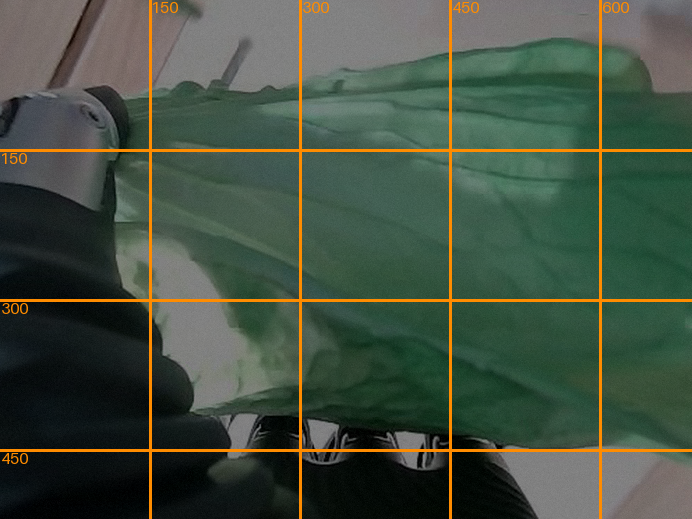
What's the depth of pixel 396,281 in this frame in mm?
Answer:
119 millimetres
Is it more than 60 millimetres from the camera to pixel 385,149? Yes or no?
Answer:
yes
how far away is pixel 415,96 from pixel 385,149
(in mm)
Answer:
16 millimetres
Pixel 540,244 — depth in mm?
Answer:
128 millimetres
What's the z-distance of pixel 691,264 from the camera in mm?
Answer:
132 millimetres
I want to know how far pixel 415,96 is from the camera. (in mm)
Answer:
114 millimetres
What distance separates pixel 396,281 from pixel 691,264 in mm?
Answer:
86 millimetres
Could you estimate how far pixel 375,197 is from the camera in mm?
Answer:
116 millimetres
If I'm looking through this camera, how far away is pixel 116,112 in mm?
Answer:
105 millimetres
